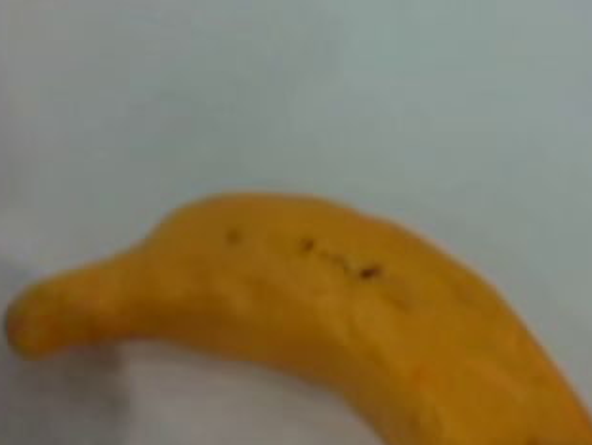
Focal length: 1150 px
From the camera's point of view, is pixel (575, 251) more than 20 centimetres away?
yes
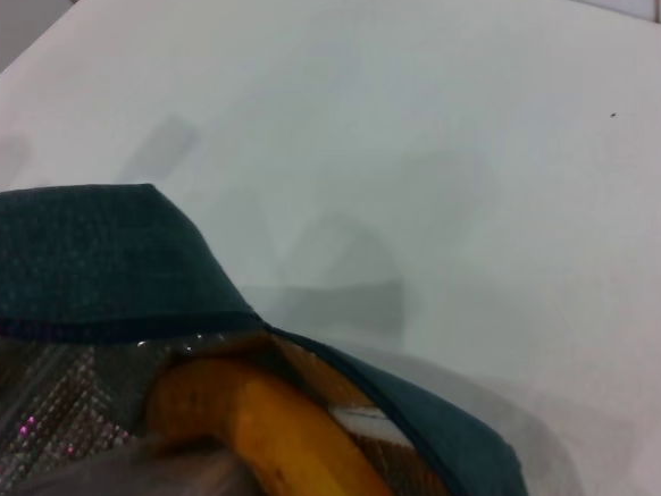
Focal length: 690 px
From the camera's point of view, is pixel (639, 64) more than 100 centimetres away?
no
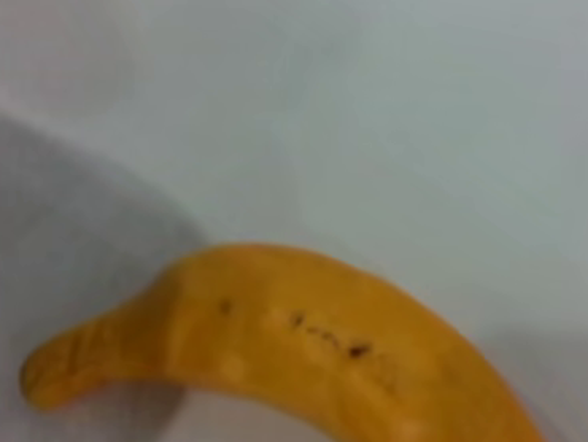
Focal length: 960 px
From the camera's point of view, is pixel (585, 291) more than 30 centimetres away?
no
